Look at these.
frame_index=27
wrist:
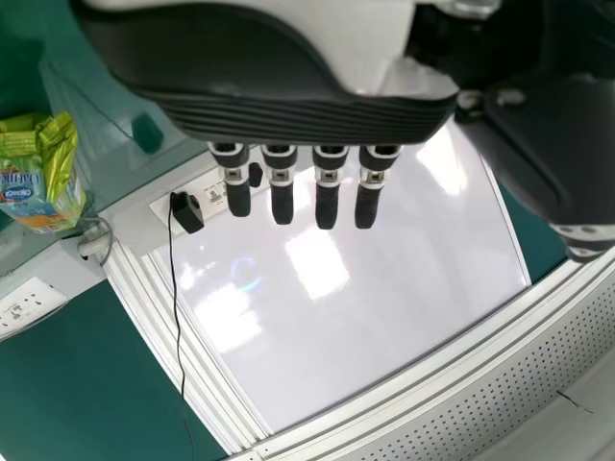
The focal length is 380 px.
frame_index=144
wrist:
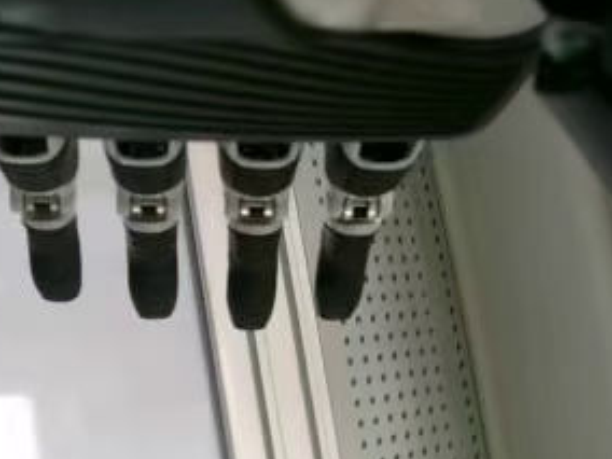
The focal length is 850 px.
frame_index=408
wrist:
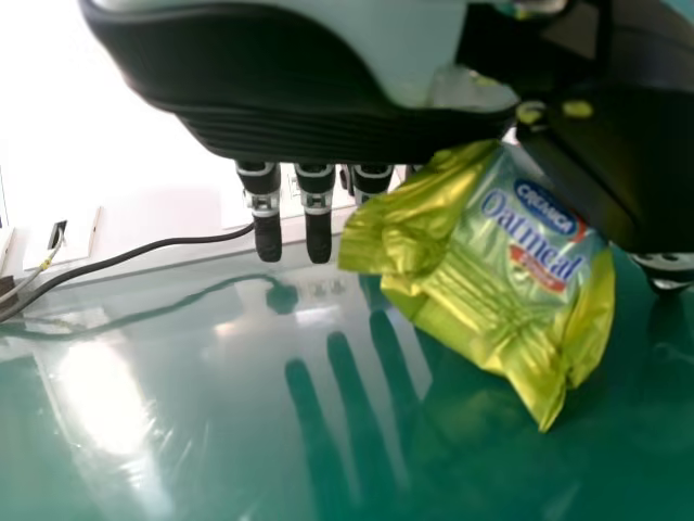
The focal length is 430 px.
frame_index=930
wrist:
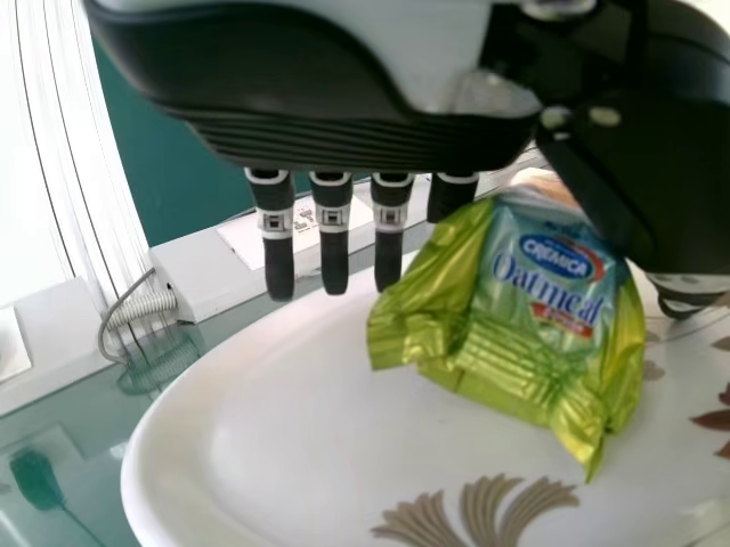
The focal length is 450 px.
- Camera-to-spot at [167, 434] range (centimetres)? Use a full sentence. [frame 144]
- The range from the camera to the spot at [167, 434] is 64.6 cm.
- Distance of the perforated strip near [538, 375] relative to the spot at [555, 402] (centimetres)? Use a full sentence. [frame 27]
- Measured point to point, the spot at [555, 402] and the perforated strip near [538, 375] are 12.3 cm apart.
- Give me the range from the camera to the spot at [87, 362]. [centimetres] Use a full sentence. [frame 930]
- Looking through the camera, the spot at [87, 362] is about 30.3 cm away.
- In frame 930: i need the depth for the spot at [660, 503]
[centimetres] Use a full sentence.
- The z-distance from the camera to the spot at [660, 503] is 6.1 cm.
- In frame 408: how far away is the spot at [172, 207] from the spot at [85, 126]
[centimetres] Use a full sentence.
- Going straight from the spot at [85, 126] to the spot at [172, 207] covers 17.7 cm.
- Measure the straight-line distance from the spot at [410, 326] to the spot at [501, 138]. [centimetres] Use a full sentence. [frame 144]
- The vector from the spot at [410, 326] to the spot at [501, 138] has a length of 22.7 cm.
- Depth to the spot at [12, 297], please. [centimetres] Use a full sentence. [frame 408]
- From where the picture was taken, the spot at [12, 297] is about 32.1 cm away.
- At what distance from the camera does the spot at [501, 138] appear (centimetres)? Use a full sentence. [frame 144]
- The image puts the spot at [501, 138] at a depth of 89.9 cm.
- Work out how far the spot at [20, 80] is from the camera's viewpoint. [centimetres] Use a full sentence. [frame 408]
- The estimated depth of the spot at [20, 80] from the camera is 43.8 cm.
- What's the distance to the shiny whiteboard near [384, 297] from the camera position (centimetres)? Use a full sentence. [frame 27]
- From where the picture was taken, the shiny whiteboard near [384, 297] is about 63.1 cm away.
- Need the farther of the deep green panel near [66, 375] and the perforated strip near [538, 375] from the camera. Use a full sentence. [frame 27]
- Of the deep green panel near [66, 375] and the perforated strip near [538, 375], the camera is farther from the perforated strip.
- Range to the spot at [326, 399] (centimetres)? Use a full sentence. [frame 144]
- The distance between the camera and the spot at [326, 399] comes out to 73.9 cm.
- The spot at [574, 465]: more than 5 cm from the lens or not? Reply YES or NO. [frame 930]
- YES
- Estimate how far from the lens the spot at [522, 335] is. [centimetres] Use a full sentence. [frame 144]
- The spot at [522, 335] is at a depth of 88.1 cm.
